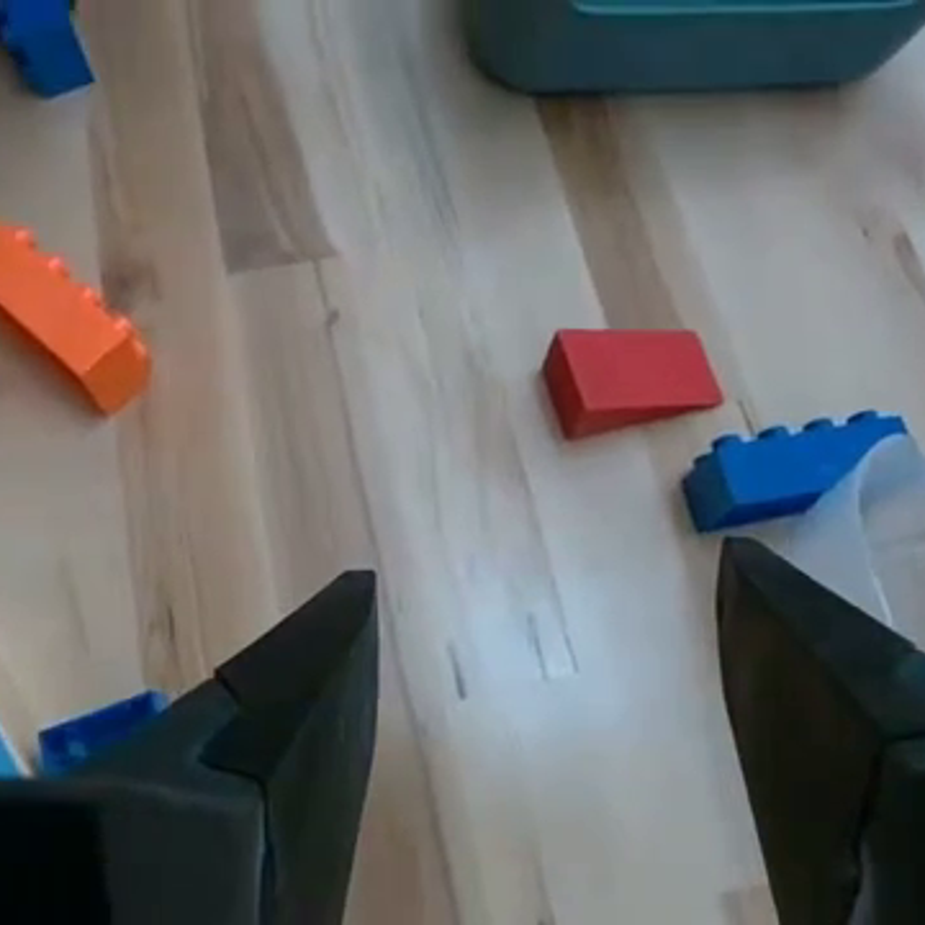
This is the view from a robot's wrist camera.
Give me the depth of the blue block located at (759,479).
roughly 253mm
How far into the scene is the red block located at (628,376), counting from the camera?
roughly 278mm
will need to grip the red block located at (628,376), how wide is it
roughly 32mm
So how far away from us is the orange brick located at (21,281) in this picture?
roughly 261mm
